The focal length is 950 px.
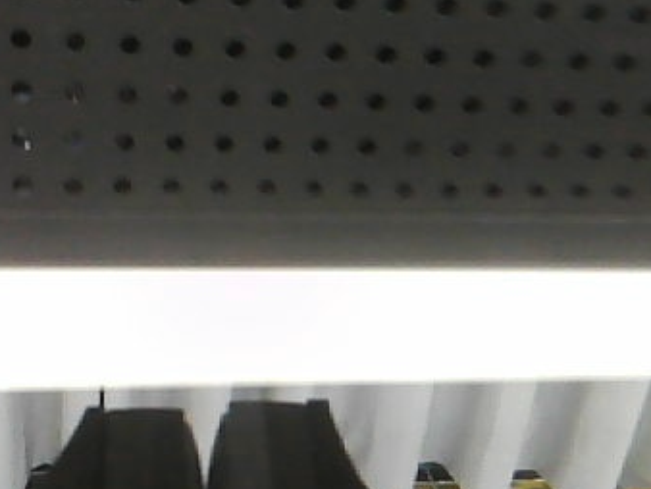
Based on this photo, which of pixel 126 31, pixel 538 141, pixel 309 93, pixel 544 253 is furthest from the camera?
pixel 544 253

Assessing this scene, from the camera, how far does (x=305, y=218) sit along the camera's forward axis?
12.81 inches

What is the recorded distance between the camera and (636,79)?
0.331 m

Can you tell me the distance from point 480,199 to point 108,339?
13.6 cm

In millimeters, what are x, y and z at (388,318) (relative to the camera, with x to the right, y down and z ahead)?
(21, 26, 335)

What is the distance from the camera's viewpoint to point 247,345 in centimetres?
31.7

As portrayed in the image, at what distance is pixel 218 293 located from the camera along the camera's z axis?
12.65 inches

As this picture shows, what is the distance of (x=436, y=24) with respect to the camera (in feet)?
0.992

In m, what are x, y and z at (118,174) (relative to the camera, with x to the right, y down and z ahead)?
(-0.066, -0.023, 0.299)

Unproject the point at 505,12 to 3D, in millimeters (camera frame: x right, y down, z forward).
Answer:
(56, -73, 308)

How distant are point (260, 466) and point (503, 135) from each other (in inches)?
9.67

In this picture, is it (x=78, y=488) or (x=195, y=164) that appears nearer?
(x=78, y=488)

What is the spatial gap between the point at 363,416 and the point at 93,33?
1112 millimetres

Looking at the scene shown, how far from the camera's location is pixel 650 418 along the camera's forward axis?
1488 mm

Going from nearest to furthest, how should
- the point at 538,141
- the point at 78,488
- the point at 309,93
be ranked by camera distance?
the point at 78,488, the point at 309,93, the point at 538,141

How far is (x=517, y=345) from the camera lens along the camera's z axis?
13.65 inches

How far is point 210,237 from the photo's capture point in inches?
12.57

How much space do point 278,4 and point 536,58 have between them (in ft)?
0.289

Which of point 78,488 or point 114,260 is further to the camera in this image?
point 114,260

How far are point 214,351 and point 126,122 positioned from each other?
3.20 inches

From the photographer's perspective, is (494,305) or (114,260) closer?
(114,260)

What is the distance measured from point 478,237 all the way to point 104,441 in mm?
259

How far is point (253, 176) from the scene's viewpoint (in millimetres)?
312
